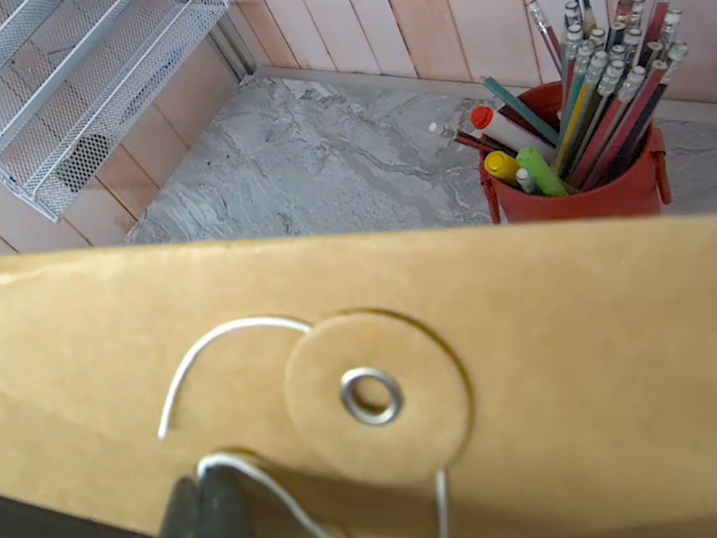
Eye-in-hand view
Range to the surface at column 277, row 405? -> The surface at column 277, row 405 sits 9 cm from the camera.
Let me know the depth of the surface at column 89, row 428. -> The surface at column 89, row 428 is at a depth of 9 cm.
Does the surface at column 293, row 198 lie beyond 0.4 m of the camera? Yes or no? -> Yes.
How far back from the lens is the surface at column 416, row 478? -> Measured from the camera, the surface at column 416, row 478 is 9 cm away.
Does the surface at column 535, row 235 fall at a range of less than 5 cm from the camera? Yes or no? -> No.
